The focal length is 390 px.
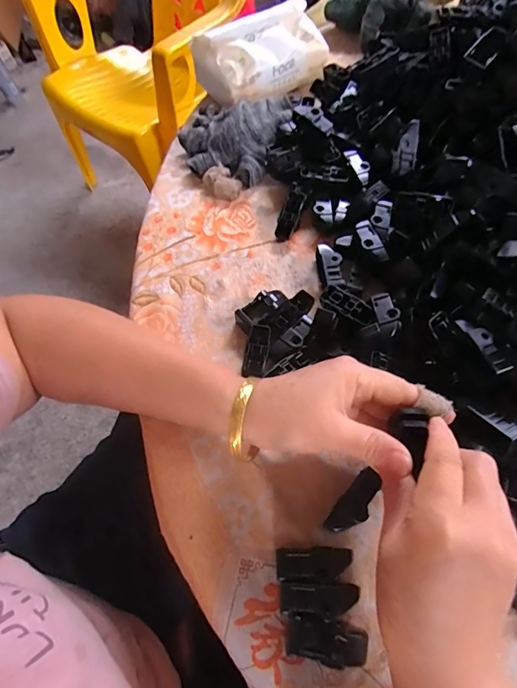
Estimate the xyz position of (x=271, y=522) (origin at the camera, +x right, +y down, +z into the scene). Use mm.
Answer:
(10, 125, 268)

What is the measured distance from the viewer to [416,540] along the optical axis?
0.176m

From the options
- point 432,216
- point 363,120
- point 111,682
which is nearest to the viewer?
point 111,682

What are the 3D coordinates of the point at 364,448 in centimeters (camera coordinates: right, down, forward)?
(6.1, 6.0, 21.9)

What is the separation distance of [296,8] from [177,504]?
0.551m

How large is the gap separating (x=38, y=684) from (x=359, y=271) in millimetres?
349

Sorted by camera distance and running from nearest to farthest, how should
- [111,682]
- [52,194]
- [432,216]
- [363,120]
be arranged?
[111,682], [432,216], [363,120], [52,194]

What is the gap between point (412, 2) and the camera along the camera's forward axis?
46.6cm

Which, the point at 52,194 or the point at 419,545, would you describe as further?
the point at 52,194

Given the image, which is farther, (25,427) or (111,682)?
(25,427)

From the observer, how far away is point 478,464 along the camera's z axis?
19.6cm

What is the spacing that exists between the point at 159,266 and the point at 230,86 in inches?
9.31

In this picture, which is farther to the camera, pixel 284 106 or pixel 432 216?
pixel 284 106

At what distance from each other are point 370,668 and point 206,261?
1.104 feet

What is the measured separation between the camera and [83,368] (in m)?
0.282

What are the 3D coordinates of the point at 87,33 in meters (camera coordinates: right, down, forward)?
(-0.482, -0.884, 1.205)

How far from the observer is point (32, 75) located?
68.45 inches

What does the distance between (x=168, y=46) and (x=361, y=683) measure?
116.2 centimetres

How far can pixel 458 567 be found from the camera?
166 millimetres

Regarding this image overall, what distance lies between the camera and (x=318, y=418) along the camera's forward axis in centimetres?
22.3

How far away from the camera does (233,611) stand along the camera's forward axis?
0.809ft

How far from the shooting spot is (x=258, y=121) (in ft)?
1.424

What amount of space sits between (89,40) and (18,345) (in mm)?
1310
